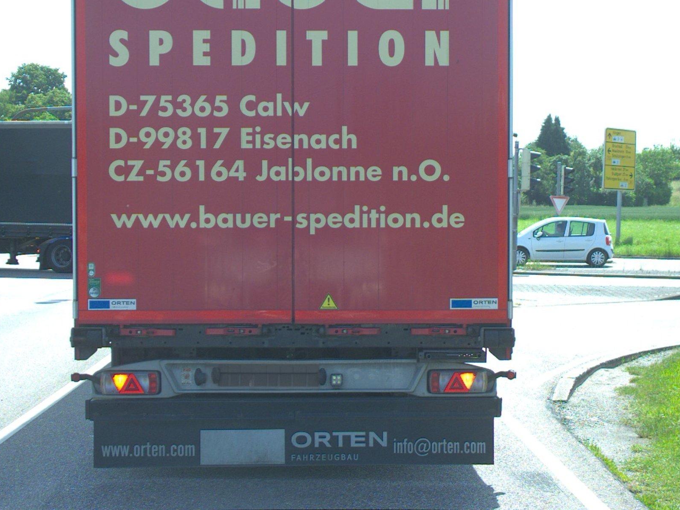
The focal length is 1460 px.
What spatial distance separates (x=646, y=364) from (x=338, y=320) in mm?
8928

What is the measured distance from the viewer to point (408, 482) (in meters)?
8.67

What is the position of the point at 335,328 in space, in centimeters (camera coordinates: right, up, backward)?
(-3, -43, -859)

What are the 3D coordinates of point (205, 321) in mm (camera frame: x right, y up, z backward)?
(-771, -377, -8362)

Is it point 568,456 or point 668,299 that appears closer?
point 568,456

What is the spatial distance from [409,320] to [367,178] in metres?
0.87

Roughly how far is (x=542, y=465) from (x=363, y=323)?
1.67m

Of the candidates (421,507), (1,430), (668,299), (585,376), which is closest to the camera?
(421,507)

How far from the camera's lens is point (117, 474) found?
8.46 meters

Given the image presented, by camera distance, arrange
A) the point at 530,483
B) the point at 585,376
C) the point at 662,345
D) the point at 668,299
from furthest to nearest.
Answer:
1. the point at 668,299
2. the point at 662,345
3. the point at 585,376
4. the point at 530,483

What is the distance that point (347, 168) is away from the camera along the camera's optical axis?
8457 millimetres

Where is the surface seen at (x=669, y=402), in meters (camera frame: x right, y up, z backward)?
(2.92, -1.30, -12.96)

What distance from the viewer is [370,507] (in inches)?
313

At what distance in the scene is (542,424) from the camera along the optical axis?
11247 millimetres

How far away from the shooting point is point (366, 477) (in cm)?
874

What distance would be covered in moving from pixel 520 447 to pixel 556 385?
385 cm

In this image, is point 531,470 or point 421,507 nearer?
point 421,507

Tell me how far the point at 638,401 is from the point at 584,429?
6.16 feet

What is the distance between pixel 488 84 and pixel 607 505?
2.44 m

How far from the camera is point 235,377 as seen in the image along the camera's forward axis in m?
8.55

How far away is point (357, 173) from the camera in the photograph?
8491 mm

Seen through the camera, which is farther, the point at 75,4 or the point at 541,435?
the point at 541,435

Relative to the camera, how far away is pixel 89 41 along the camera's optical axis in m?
8.30
